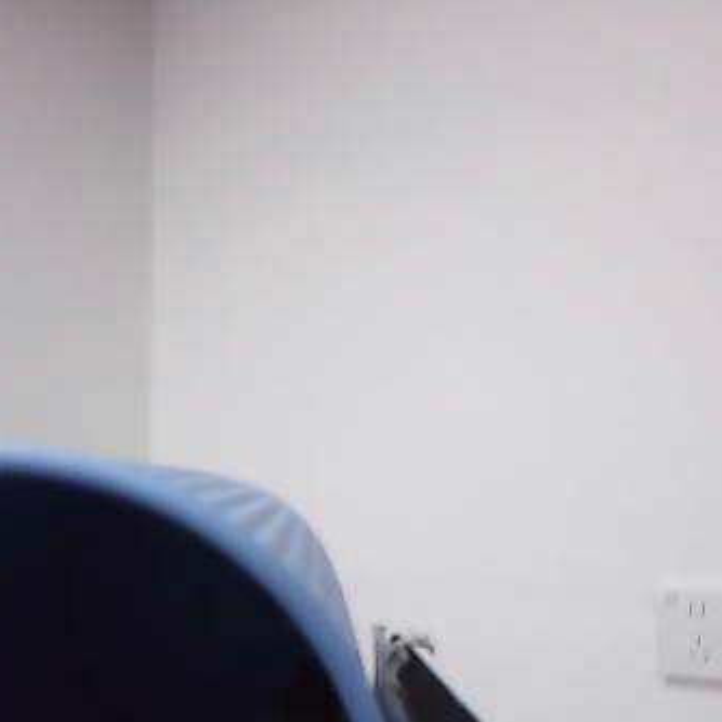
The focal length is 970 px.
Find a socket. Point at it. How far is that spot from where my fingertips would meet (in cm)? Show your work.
Where the fingertips would meet: at (375, 664), depth ≈ 13.4 cm
Socket: at (701, 636), depth ≈ 96.0 cm
Ahead = object depth - fingertip depth = 96.0 - 13.4 = 82.6 cm
Right of the fingertips ≈ 32.0 cm
Down from the fingertips ≈ 13.2 cm
Straight-line distance = √(ahead² + right² + down²) = √(82.6² + 32.0² + 13.2²) = 89.6 cm
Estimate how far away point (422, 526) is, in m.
1.140
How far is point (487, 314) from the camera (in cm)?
109.1
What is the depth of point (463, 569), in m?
1.114
